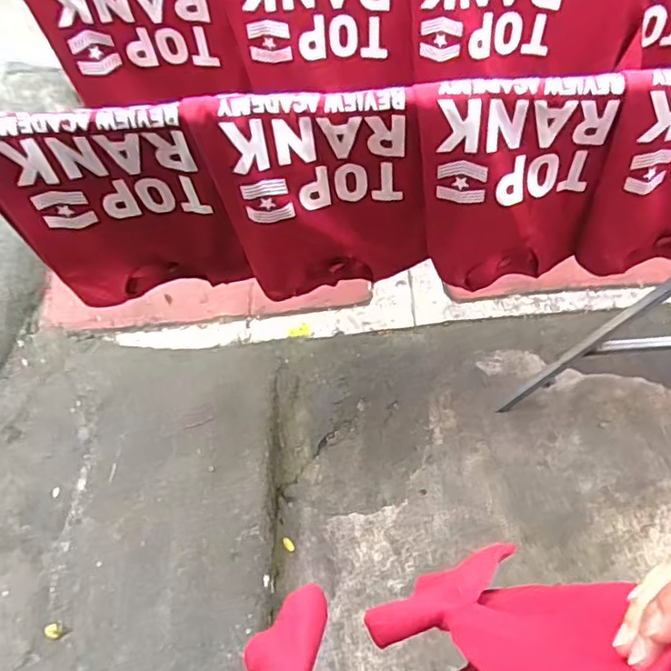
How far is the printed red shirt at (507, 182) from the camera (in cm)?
83.9
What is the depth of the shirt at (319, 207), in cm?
83.6
